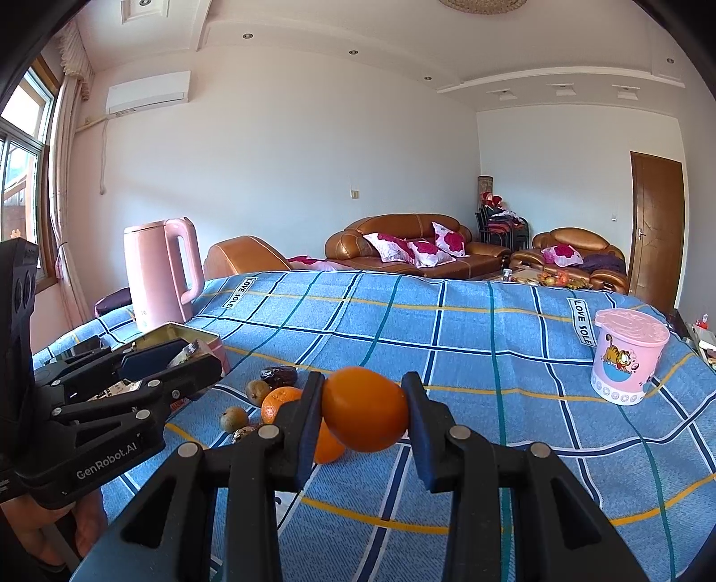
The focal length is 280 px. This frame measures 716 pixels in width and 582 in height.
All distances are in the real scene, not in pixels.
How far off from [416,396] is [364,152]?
124.04 inches

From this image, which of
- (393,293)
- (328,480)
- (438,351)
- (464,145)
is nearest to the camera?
(328,480)

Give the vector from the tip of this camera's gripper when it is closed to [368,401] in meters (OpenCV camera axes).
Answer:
(0.001, -0.002, -0.032)

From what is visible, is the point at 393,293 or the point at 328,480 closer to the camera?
the point at 328,480

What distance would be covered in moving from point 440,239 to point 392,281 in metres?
2.701

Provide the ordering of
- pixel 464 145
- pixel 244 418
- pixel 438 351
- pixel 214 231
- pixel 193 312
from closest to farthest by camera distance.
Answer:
1. pixel 244 418
2. pixel 438 351
3. pixel 193 312
4. pixel 214 231
5. pixel 464 145

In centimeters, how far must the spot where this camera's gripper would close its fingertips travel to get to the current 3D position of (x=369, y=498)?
9.8

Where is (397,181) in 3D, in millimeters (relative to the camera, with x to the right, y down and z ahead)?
(439, -1526, 3048)

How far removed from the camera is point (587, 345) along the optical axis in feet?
0.935

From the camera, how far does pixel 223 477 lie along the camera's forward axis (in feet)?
0.201

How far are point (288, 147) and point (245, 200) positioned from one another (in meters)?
0.662

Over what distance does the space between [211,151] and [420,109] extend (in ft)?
8.956

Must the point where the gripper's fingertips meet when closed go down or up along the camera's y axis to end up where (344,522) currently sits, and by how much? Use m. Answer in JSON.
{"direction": "down", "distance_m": 0.102}

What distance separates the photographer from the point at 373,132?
2.695 meters

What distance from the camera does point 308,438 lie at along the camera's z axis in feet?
0.266

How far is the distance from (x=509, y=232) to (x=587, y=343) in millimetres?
3632

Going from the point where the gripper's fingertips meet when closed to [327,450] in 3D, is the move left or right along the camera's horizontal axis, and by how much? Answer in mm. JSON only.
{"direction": "left", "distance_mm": 26}

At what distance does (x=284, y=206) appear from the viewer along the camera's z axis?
2.403 m

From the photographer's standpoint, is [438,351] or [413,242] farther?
[413,242]

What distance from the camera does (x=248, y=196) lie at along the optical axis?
2.178m

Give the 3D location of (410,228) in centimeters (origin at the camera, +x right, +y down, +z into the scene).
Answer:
(54.3, -88.2, 292.9)

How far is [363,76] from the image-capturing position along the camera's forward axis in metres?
2.377

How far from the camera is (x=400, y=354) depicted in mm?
335

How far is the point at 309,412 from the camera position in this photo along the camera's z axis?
0.090 metres

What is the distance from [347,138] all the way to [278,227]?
124.6 cm

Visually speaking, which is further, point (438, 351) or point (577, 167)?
point (577, 167)

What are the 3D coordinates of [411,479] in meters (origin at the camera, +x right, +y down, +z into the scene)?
(0.036, 0.124, 0.168)
